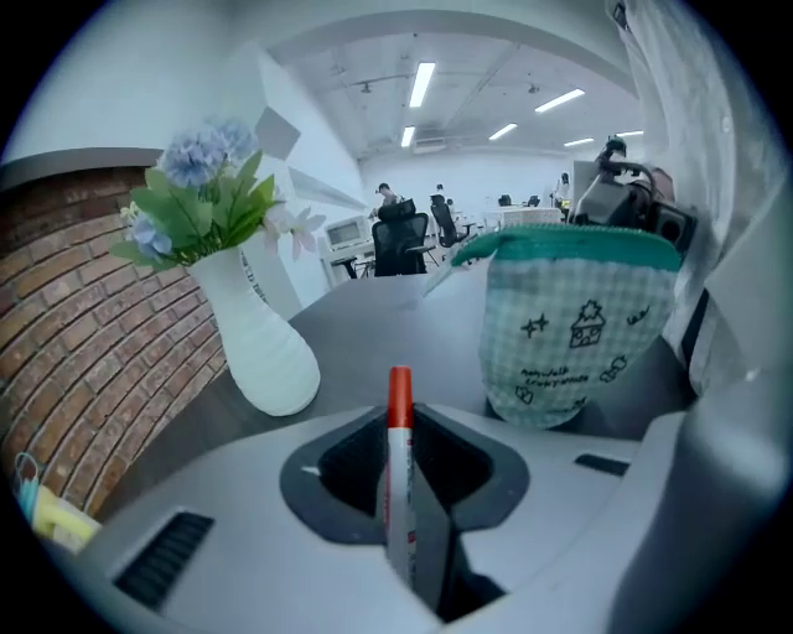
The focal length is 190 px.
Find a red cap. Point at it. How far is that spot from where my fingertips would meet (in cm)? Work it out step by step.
Where the fingertips would meet: pixel (410, 401), depth ≈ 11.0 cm
Red cap: pixel (400, 393), depth ≈ 10.6 cm
Forward = object depth - fingertip depth = 10.6 - 11.0 = -0.4 cm
Right of the fingertips ≈ -0.6 cm
Down from the fingertips ≈ -0.8 cm
Straight-line distance = sqrt(forward^2 + right^2 + down^2) = sqrt((-0.4)^2 + (-0.6)^2 + (-0.8)^2) = 1.1 cm
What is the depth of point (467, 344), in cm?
26.1
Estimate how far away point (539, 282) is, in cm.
8.7
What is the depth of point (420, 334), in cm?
30.6
